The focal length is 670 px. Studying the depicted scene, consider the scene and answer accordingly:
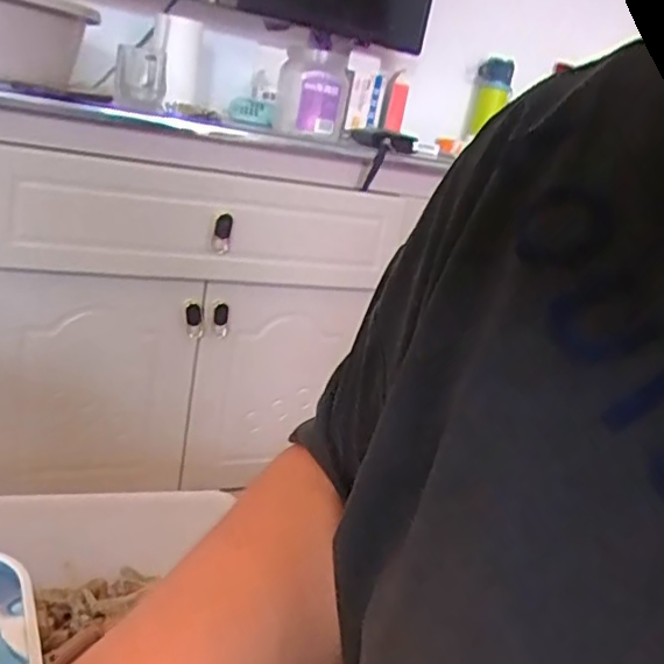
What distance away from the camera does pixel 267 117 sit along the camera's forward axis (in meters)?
1.18

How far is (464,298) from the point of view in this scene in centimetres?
24.0

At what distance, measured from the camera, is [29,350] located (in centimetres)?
94.6

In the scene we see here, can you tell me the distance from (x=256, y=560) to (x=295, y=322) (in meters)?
0.81

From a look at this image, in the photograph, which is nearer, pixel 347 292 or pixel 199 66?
pixel 347 292

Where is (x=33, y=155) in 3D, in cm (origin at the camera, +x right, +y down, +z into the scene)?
(-37.5, -22.1, 84.0)

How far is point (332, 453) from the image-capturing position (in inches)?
13.50

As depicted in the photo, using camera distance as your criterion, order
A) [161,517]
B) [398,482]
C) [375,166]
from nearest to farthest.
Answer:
1. [398,482]
2. [161,517]
3. [375,166]

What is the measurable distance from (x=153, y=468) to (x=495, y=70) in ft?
4.45

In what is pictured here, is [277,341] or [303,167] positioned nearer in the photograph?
[303,167]

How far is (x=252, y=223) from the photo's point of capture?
96.4cm

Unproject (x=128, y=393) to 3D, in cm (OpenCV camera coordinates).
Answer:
(-32.0, 9.6, 105.4)

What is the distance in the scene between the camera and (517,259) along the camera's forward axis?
0.759 feet

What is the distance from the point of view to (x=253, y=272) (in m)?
1.00

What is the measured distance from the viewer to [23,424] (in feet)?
3.24

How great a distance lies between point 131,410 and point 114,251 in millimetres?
288

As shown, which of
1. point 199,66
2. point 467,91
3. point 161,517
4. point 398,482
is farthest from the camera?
point 467,91

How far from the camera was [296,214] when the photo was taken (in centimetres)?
97.7

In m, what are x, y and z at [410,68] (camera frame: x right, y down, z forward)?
(0.189, -0.634, 1.608)

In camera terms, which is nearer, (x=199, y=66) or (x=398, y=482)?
(x=398, y=482)

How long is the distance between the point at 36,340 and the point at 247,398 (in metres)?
0.36

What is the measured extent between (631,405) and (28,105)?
0.82 metres

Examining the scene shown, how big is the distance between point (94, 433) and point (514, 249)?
3.095 ft
